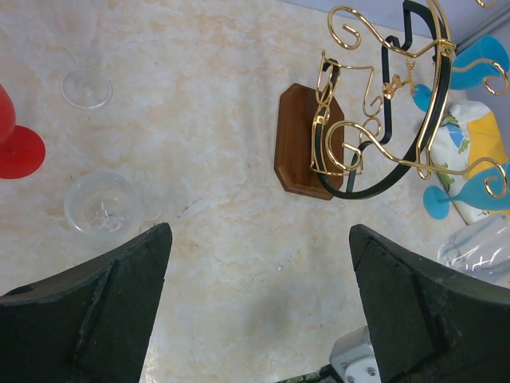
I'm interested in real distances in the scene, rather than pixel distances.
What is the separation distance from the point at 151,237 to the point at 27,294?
0.057 meters

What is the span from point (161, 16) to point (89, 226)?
0.374 m

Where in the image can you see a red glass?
(15, 148)

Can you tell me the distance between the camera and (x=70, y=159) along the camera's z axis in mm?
430

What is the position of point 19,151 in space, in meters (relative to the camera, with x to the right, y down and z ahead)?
(-0.317, -0.053, 0.406)

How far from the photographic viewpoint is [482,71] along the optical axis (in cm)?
58.8

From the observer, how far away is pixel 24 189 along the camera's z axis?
402 millimetres

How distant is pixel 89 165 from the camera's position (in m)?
0.437

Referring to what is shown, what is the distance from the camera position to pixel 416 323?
8.5cm

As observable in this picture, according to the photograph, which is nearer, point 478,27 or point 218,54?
point 218,54

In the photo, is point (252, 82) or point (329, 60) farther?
point (252, 82)

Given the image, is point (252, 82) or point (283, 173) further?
point (252, 82)

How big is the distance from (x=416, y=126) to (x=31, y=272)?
0.759 metres

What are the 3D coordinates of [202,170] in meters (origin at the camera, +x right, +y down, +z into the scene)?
(-0.089, -0.034, 0.496)

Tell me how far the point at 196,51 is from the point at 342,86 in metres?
0.304

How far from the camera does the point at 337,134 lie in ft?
1.950

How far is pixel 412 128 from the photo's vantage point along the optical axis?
697mm

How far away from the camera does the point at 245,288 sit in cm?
47.7
